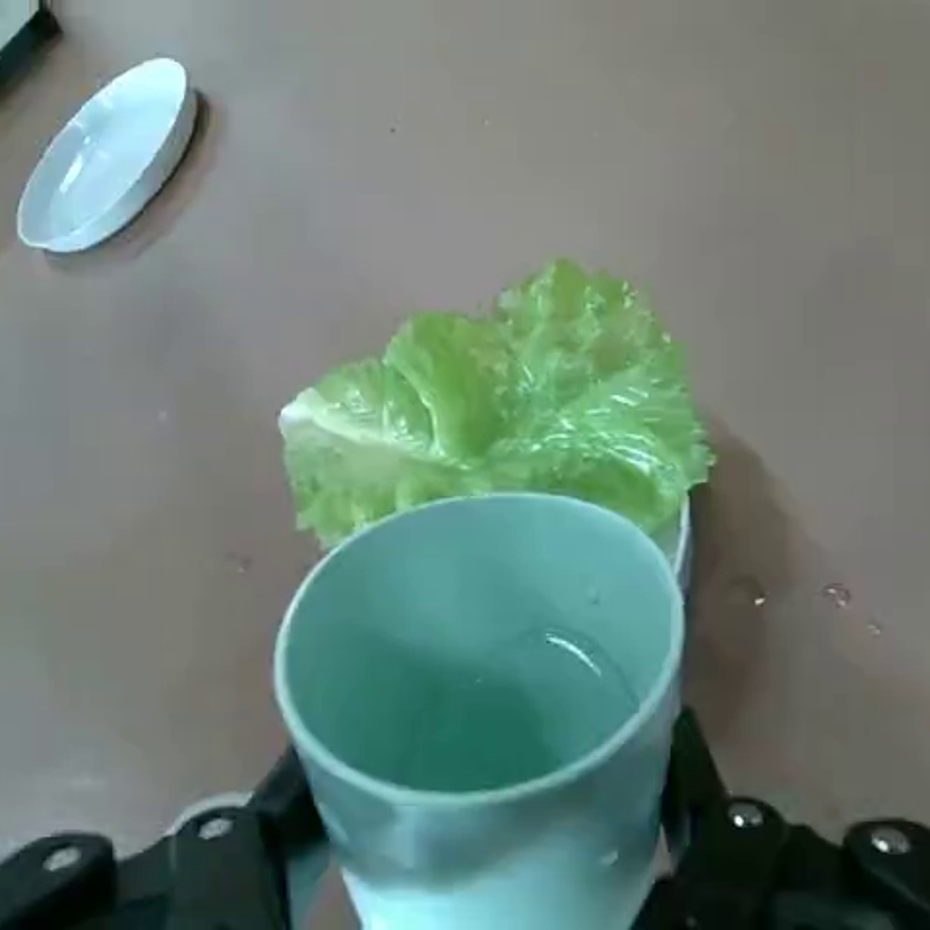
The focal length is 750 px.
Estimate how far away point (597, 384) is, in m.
0.23
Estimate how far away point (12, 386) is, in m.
0.54
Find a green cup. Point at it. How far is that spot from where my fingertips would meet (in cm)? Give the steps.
Where the fingertips would meet: at (507, 731), depth ≈ 15.6 cm
Green cup: at (479, 653), depth ≈ 15.0 cm
Ahead = object depth - fingertip depth = 15.0 - 15.6 = -0.6 cm
Right of the fingertips ≈ -0.5 cm
Down from the fingertips ≈ -1.7 cm
Total distance = √(ahead² + right² + down²) = √((-0.6)² + (-0.5)² + (-1.7)²) = 1.9 cm
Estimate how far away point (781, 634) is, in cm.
24.2
